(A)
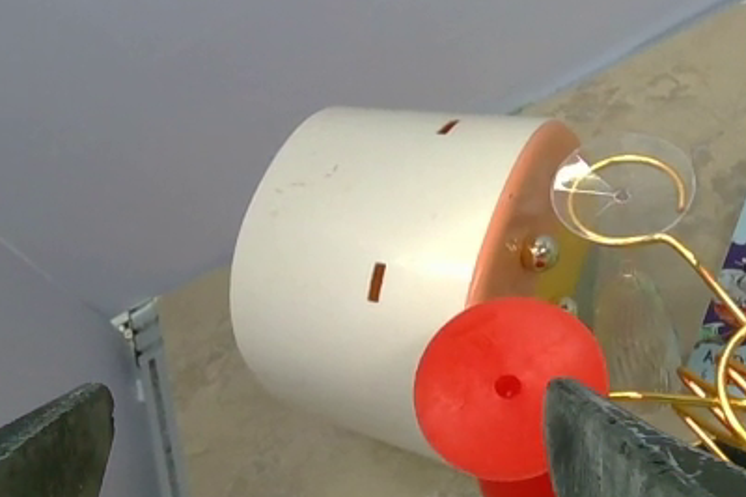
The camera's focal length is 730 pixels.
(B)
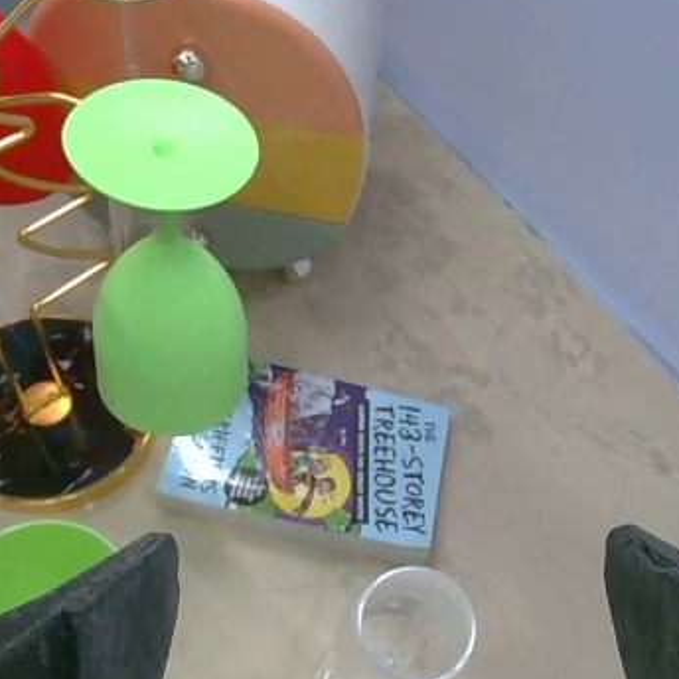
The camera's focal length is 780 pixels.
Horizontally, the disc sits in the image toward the left.
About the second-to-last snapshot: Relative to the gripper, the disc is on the right.
